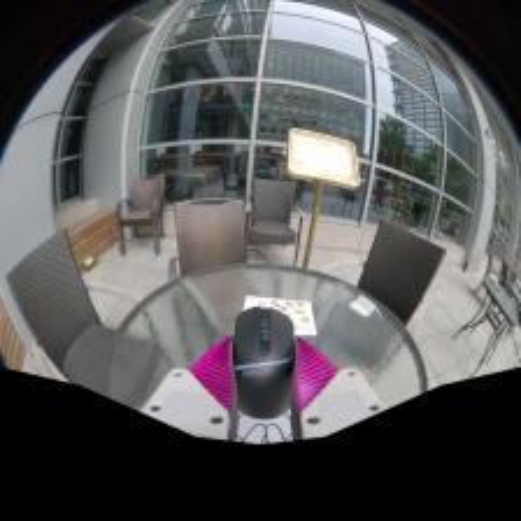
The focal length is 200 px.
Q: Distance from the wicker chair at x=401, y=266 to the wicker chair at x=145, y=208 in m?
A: 3.148 meters
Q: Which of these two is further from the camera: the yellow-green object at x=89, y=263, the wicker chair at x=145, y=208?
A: The wicker chair
